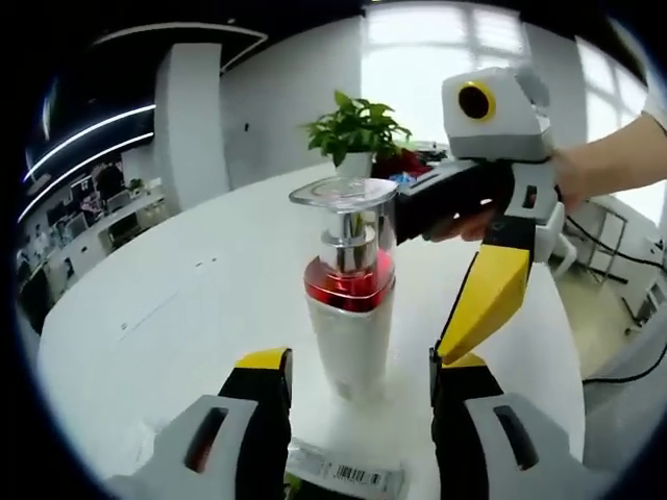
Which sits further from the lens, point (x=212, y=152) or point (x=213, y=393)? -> point (x=212, y=152)
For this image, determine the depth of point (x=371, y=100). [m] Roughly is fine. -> 1.8
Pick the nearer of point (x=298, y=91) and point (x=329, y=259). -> point (x=329, y=259)
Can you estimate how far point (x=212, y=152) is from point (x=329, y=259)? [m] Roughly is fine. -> 2.9
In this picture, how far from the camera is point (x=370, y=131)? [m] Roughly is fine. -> 0.6
